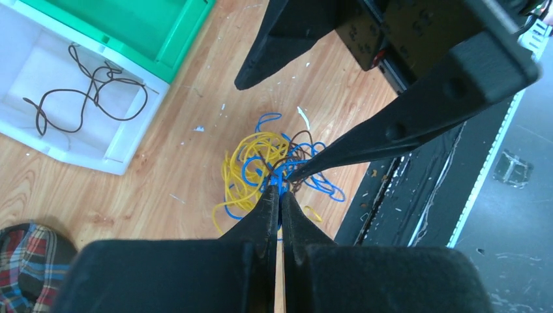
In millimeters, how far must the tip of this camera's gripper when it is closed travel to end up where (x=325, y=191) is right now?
239

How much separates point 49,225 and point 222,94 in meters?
0.269

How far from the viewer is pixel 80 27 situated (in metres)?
0.271

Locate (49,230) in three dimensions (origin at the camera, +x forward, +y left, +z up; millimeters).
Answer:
(321, 268, -82)

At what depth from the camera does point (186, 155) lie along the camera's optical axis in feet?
1.186

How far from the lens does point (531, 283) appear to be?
41.7 cm

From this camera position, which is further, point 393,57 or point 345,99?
point 345,99

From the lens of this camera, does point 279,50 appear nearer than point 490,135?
Yes

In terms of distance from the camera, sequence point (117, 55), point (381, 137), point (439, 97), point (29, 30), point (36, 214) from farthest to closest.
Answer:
1. point (36, 214)
2. point (29, 30)
3. point (117, 55)
4. point (381, 137)
5. point (439, 97)

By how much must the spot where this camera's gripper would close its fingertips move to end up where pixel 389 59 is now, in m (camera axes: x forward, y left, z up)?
(0.018, -0.065, 0.078)

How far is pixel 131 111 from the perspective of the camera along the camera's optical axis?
311mm

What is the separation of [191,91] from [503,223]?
0.481 metres

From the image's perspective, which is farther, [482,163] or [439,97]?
[482,163]

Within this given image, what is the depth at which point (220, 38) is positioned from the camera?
0.364 m

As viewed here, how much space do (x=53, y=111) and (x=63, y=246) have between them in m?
0.163

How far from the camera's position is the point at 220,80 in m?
0.365

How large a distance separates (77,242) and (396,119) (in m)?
0.399

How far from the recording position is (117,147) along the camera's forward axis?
0.311 meters

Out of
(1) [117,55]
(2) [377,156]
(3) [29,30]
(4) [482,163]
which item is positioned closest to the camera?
(2) [377,156]

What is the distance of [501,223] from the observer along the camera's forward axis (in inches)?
16.15

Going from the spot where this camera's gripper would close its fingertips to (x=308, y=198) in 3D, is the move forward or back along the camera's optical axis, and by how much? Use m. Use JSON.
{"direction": "forward", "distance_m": 0.231}

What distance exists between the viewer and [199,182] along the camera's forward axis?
364mm

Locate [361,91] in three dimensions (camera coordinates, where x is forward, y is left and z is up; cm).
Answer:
(38.7, -11.0, 9.3)

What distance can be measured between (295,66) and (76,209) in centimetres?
33.3

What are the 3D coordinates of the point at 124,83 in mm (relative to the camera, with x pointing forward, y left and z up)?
(349, 195, 94)

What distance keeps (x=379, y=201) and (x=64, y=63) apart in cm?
44.4

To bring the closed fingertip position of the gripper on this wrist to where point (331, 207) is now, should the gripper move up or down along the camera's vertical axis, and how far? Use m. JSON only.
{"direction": "down", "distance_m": 0.046}
